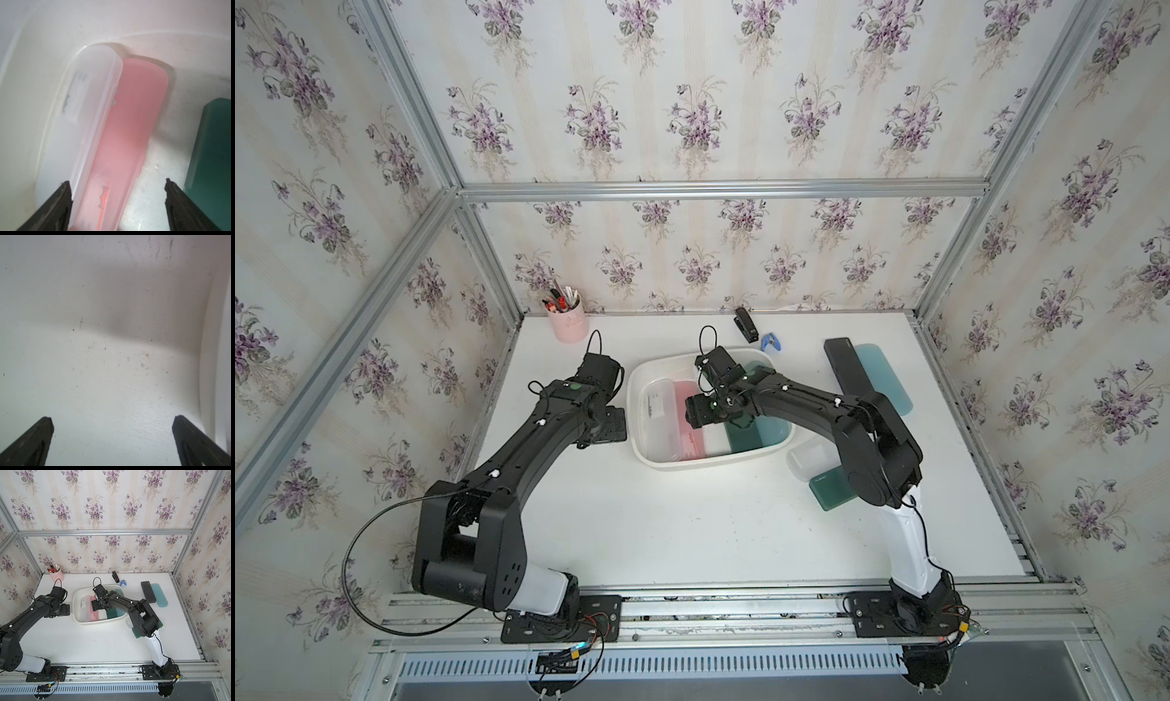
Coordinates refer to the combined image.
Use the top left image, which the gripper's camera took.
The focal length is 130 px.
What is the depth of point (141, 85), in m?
0.155
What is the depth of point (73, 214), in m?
0.166
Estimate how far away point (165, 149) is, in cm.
14.8
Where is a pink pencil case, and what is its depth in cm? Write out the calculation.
Pixel: (131, 123)
Edge pixels: (99, 142), (145, 155)
Size in pixels = sqrt((145 - 99)^2 + (155 - 142)^2) = 48 px
Real size: about 5.9 cm
Depth = focal length * real size / size in pixels = 130 * 5.9 / 48 = 16.0 cm
